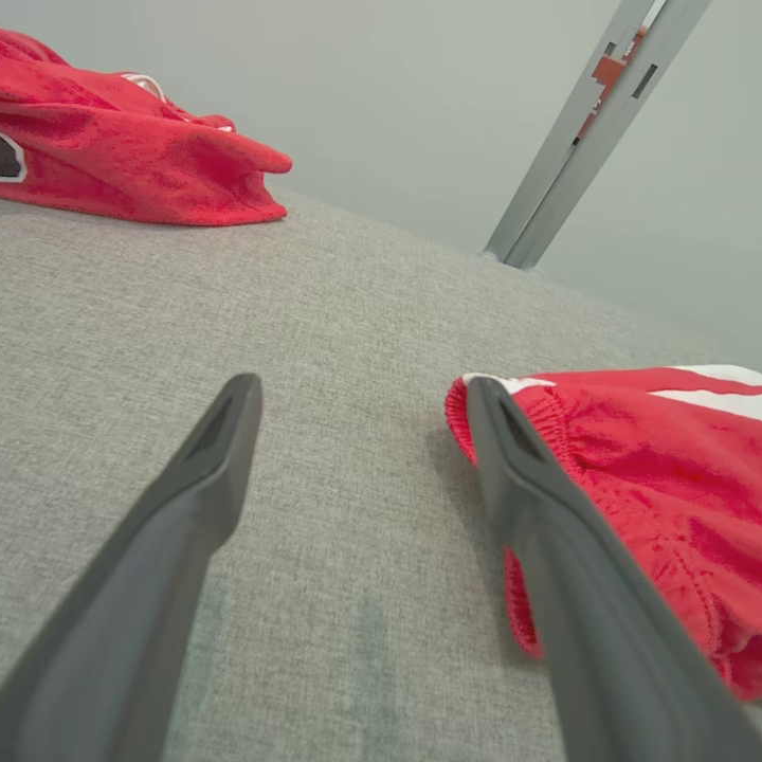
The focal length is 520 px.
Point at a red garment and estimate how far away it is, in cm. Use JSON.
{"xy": [55, 135], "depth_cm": 21.9}
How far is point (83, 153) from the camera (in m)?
0.22
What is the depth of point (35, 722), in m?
0.05
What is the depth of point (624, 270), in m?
0.68
